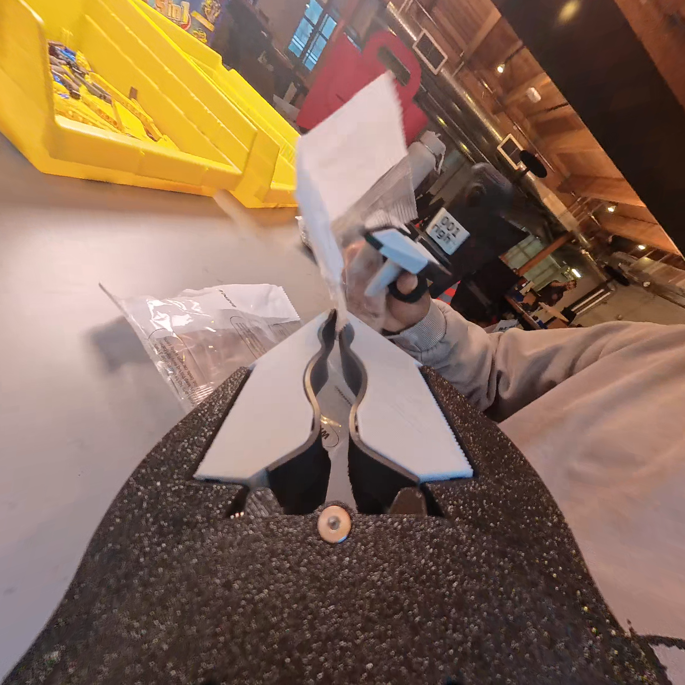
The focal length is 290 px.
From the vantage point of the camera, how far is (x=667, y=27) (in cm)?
249.7

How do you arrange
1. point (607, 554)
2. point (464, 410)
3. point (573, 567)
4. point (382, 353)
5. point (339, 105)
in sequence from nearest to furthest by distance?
point (573, 567) < point (464, 410) < point (382, 353) < point (607, 554) < point (339, 105)

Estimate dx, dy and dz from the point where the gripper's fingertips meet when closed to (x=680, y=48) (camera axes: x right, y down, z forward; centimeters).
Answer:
(299.5, -258.9, 239.1)

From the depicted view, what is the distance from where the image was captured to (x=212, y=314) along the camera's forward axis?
0.226 meters

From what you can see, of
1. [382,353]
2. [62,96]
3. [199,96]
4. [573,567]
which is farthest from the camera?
[199,96]

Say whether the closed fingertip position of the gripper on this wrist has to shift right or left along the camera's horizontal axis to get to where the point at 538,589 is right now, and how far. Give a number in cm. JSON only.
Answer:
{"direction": "right", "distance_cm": 3.0}

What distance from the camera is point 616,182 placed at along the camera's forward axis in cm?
475.6

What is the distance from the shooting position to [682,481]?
209mm

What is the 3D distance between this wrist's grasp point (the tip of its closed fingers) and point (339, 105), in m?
0.969

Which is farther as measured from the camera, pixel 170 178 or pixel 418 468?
pixel 170 178

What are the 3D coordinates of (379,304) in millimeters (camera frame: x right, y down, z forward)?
(38, -39, 294)

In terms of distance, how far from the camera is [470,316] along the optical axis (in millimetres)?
3605

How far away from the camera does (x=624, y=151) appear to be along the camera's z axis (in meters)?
3.019

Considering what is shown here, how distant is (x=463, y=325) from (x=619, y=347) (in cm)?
17.3

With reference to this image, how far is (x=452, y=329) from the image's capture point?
1.303 feet

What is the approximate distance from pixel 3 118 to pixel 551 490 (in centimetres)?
54.2

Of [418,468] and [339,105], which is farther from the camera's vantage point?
[339,105]

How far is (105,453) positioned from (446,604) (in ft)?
0.561

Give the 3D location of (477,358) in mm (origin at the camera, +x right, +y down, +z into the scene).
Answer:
(204, 23, 434)

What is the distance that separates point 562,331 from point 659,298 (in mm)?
6645

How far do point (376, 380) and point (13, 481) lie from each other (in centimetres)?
15.8

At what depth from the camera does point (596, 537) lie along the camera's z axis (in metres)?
0.221

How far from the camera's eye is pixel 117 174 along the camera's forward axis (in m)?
0.269

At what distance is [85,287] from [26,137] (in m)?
0.134

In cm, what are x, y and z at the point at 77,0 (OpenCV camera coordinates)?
(-32.5, -42.0, 35.2)

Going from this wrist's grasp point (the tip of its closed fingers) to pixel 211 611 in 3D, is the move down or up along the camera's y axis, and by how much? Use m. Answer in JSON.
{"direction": "down", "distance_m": 0.054}
